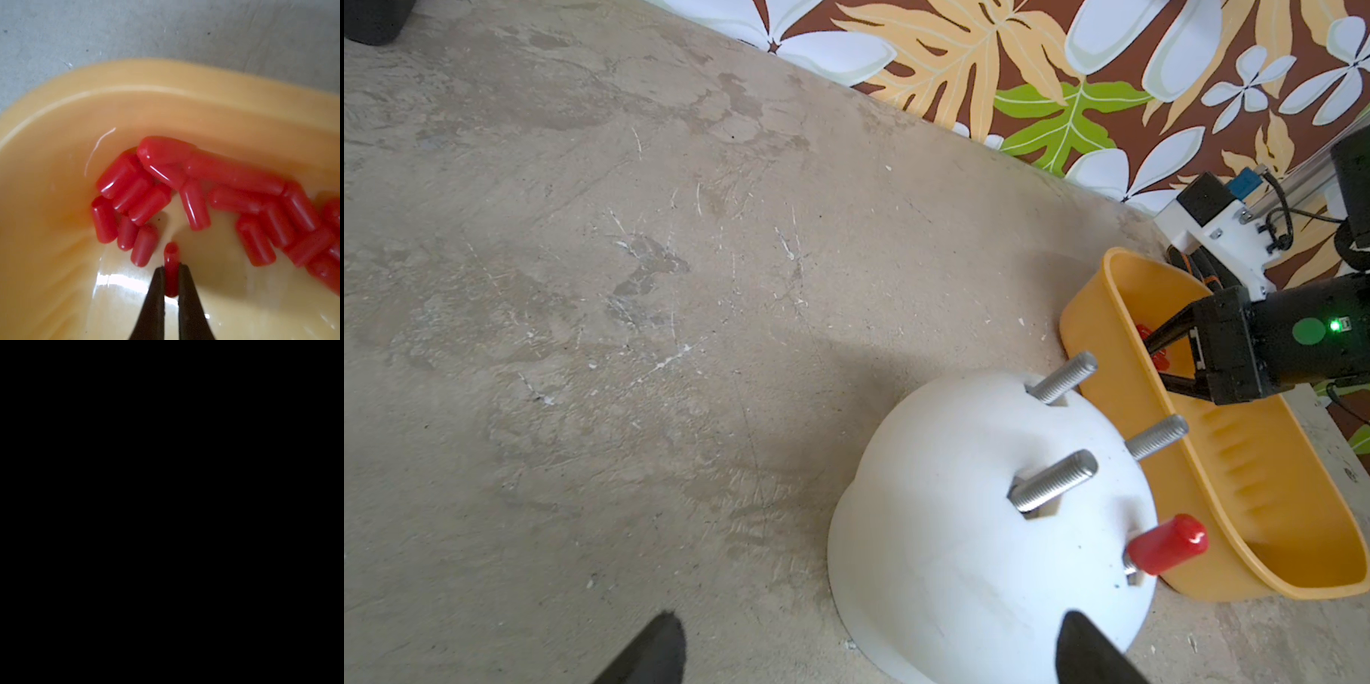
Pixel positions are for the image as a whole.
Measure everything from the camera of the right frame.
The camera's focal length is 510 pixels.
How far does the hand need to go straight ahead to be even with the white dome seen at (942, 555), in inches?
2.1 inches
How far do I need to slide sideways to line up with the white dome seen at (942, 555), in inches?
0.8 inches to the right
